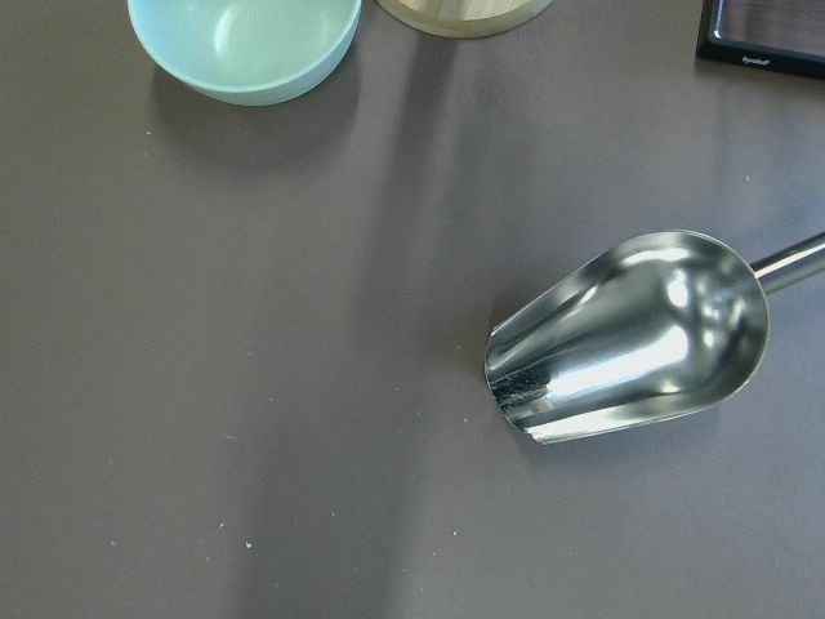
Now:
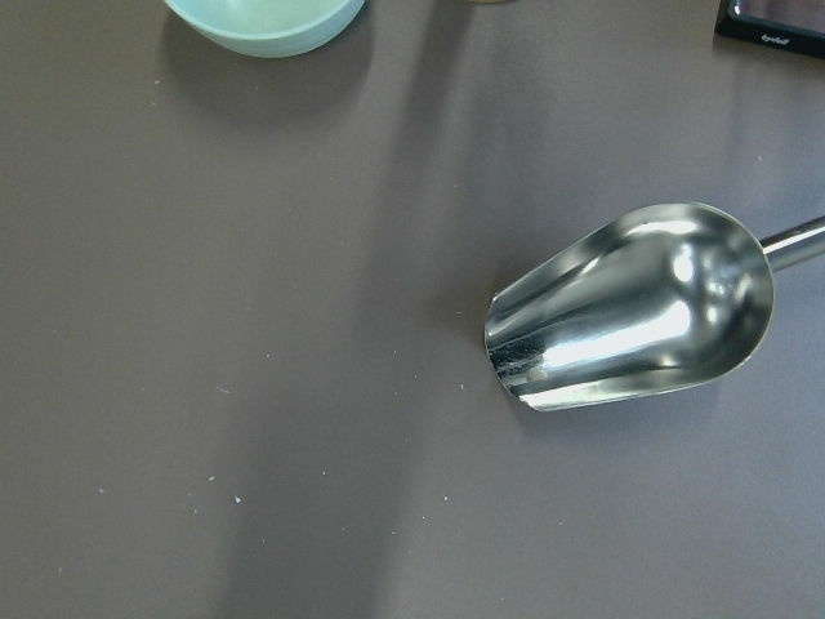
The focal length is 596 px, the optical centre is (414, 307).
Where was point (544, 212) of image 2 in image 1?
[537, 242]
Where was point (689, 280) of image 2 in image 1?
[684, 305]
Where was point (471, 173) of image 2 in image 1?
[463, 208]
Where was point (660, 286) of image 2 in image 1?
[656, 312]
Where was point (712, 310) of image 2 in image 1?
[708, 333]
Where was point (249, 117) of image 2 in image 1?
[241, 164]
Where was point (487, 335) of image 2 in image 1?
[488, 369]
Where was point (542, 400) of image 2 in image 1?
[545, 432]
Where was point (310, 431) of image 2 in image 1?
[317, 473]
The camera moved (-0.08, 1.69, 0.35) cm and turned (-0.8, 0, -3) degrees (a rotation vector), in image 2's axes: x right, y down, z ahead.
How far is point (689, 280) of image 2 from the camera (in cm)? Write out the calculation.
Same point in image 1: (684, 305)
Lens distortion: small
Corrected for the turn = (684, 305) rotated by (0.8, 0, 3) degrees = (684, 311)
Disparity in y = 311 - 280 = 31 px
Pixels from centre = 311 - 307 = 4 px
Depth = (focal length × move down - pixels from centre × move ahead) / disparity = (596 × 1.69 - 4 × 0.35) / 31 = (1007.24 - 1.4) / 31 = 1005.84 / 31 = 32.4 cm
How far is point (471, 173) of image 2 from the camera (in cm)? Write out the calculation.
Same point in image 1: (463, 208)
Lens distortion: small
Corrected for the turn = (463, 208) rotated by (0.8, 0, 3) degrees = (468, 202)
Disparity in y = 202 - 173 = 29 px
Pixels from centre = 202 - 307 = -105 px
Depth = (focal length × move down - pixels from centre × move ahead) / disparity = (596 × 1.69 - (-105) × 0.35) / 29 = (1007.24 - (-36.75)) / 29 = 1043.99 / 29 = 36.0 cm
